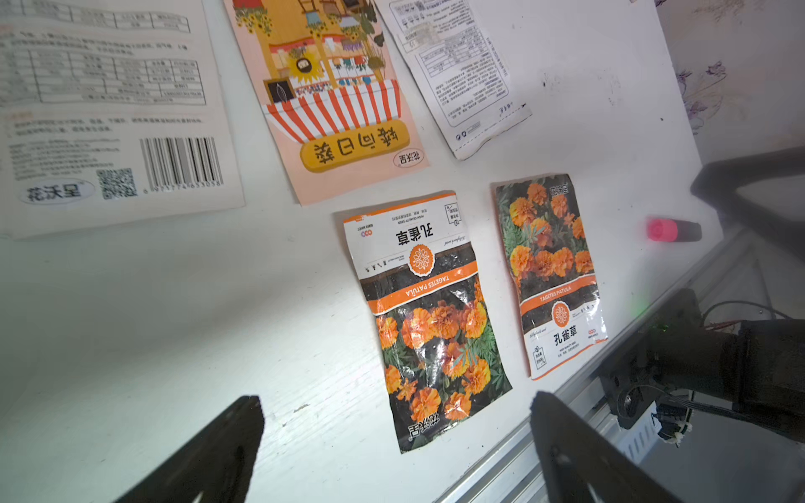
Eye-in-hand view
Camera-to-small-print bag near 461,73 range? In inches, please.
10.2 inches.

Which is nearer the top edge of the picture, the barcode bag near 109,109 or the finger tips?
The barcode bag near 109,109.

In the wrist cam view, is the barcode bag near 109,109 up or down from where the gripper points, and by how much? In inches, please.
Up 3.2 inches.

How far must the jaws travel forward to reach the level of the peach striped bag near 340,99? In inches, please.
7.0 inches.

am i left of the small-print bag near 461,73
Yes.

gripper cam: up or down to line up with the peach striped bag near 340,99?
Up.

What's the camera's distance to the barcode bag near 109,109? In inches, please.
6.4 inches.

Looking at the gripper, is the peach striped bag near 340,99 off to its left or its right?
Left.

